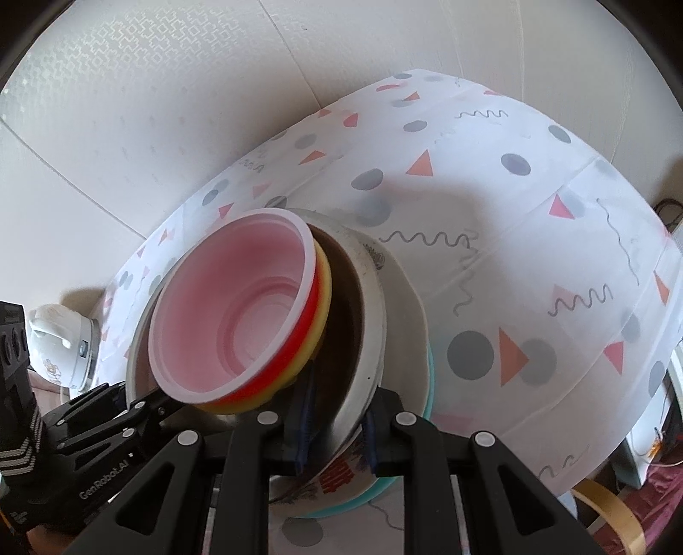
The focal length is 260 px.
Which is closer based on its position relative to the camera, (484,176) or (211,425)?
(211,425)

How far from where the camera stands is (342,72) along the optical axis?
323 millimetres

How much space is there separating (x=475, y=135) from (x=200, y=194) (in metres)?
0.382

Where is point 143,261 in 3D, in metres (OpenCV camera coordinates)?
(-0.316, -0.060, 0.343)

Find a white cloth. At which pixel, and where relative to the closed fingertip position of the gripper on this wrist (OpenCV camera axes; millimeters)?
(533, 213), offset (158, -104, 30)

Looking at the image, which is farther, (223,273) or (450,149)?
(450,149)

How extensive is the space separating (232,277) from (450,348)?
149mm

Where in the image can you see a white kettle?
(59,341)

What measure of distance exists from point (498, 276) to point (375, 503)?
17.1 cm

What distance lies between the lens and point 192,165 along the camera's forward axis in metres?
0.335

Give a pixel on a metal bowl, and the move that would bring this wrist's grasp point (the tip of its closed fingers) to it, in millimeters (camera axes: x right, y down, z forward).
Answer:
(366,341), offset (11, -19, -29)

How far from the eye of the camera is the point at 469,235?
17.4 cm

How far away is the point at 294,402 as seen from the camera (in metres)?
0.086

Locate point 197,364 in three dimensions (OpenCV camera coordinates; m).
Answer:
(-0.086, 0.042, 0.143)

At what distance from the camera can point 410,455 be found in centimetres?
6.1

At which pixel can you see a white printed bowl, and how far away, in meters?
(337,478), 0.113 meters

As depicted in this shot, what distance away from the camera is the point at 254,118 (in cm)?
33.0

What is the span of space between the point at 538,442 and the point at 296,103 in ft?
1.661

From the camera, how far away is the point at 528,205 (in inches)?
6.42

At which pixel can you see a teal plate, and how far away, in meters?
(383, 483), 0.122 meters

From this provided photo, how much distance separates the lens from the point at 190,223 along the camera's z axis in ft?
1.045

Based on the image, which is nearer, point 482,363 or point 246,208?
point 482,363
